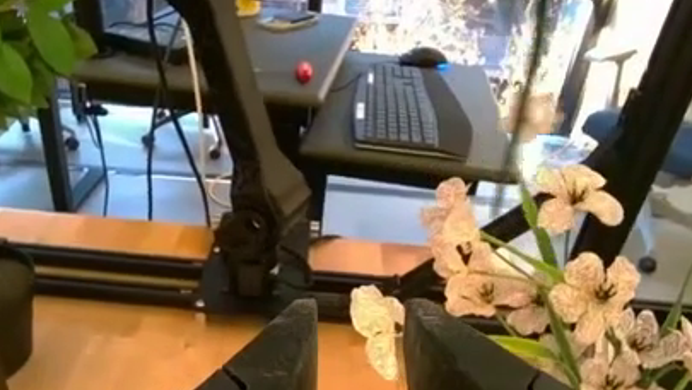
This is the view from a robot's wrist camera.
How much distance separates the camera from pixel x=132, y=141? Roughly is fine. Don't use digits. two thousand nine hundred eight millimetres
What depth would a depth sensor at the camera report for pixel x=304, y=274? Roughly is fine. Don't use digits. six hundred seventy-eight millimetres
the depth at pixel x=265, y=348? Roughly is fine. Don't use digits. eighty millimetres
